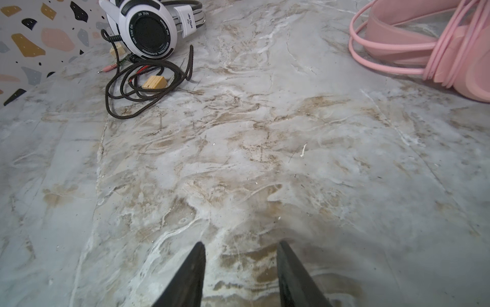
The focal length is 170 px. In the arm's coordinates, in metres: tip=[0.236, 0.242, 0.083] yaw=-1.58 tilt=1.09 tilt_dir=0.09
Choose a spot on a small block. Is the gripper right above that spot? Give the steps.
Small block: at (154, 82)
Where the gripper would land: (254, 262)
Error right in the image ≈ -0.158 m
Error up in the image ≈ 0.253 m
Image right, in the arm's axes = (cos(yaw), sin(yaw)) = (cos(-1.58), sin(-1.58)) = (-0.009, -1.000)
Image up, in the arm's axes = (-sin(yaw), cos(yaw)) = (1.000, -0.009)
Move = error right × image right + error up × image up = -0.158 × (-0.009, -1.000) + 0.253 × (1.000, -0.009) = (0.254, 0.156) m
New position = tip + move = (0.236, 0.242) + (0.254, 0.156) = (0.490, 0.398) m
Length of the move = √(0.254² + 0.156²) = 0.298 m
Lined up (within 0.02 m)? 0.298 ≥ 0.02, so no
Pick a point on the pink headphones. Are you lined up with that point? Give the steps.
Pink headphones: at (424, 45)
Where the gripper would land: (254, 262)
Error right in the image ≈ 0.196 m
Error up in the image ≈ 0.176 m
Image right, in the arm's axes = (cos(yaw), sin(yaw)) = (cos(-1.58), sin(-1.58)) = (-0.009, -1.000)
Image up, in the arm's axes = (-sin(yaw), cos(yaw)) = (1.000, -0.009)
Move = error right × image right + error up × image up = 0.196 × (-0.009, -1.000) + 0.176 × (1.000, -0.009) = (0.174, -0.198) m
New position = tip + move = (0.236, 0.242) + (0.174, -0.198) = (0.410, 0.044) m
Length of the move = √(0.174² + (-0.198)²) = 0.264 m
Lined up (within 0.02 m)? 0.264 ≥ 0.02, so no
